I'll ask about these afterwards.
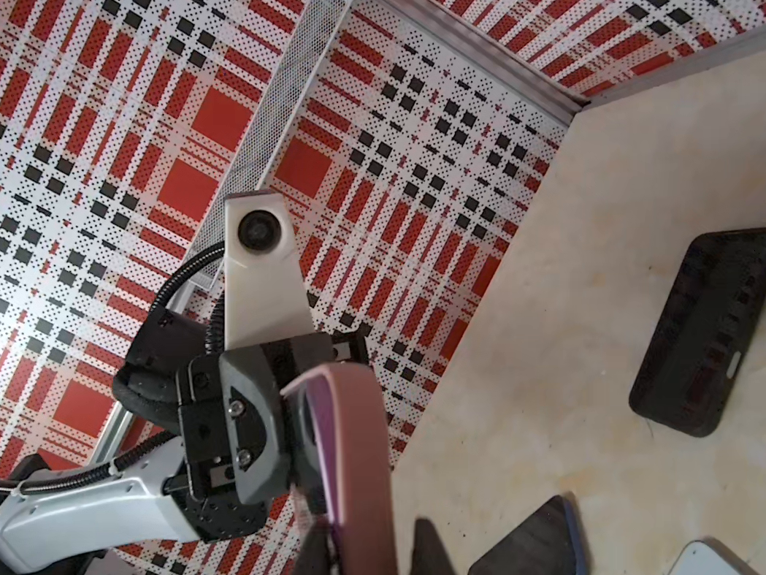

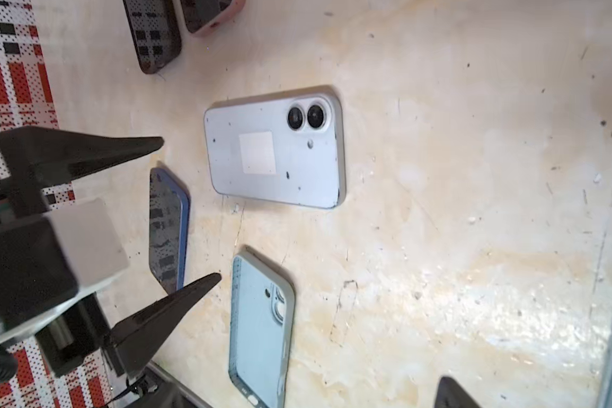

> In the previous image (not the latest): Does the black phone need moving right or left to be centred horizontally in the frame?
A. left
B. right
A
